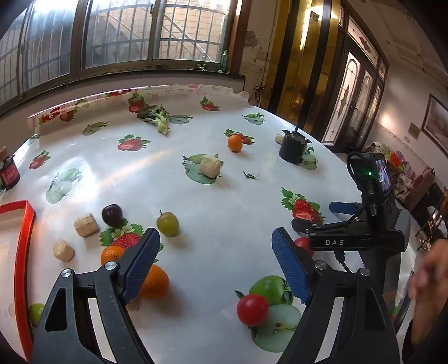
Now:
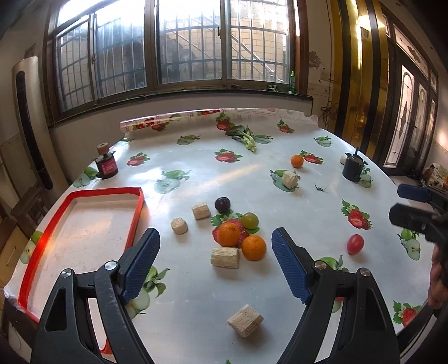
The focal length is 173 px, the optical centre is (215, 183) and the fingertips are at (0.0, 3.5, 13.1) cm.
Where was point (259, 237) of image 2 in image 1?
[154, 266]
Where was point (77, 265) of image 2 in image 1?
out of view
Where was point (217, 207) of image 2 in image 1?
[105, 219]
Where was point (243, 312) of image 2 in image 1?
out of view
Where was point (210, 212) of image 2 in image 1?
[98, 225]
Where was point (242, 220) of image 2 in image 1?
[139, 234]
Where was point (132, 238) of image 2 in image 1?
[23, 268]
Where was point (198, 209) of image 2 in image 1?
[80, 222]
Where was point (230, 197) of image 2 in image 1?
[121, 202]
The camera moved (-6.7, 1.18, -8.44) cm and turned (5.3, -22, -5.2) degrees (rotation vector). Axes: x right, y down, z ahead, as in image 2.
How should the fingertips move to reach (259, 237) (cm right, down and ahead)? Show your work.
Match in image 1: (154, 266)
Lens distortion: too large to triangulate
Depth ≈ 22.3 cm
Right of the camera ≈ 6.0 cm
Down from the camera ≈ 7.4 cm
Offset = (right, down, depth) - fingertips = (6.0, 7.4, 22.3) - (0.0, 3.5, 13.1) = (6.0, 3.9, 9.2) cm
Between the fingers? no
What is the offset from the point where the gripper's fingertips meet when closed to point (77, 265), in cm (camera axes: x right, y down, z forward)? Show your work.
Match in image 1: out of view, so can't triangulate
Depth ≈ 19.1 cm
Right of the camera ≈ -22.6 cm
Down from the camera ≈ 13.4 cm
Offset = (right, down, depth) - fingertips = (-22.6, 13.4, 19.1) - (0.0, 3.5, 13.1) = (-22.6, 9.9, 6.0) cm
Between the fingers? no
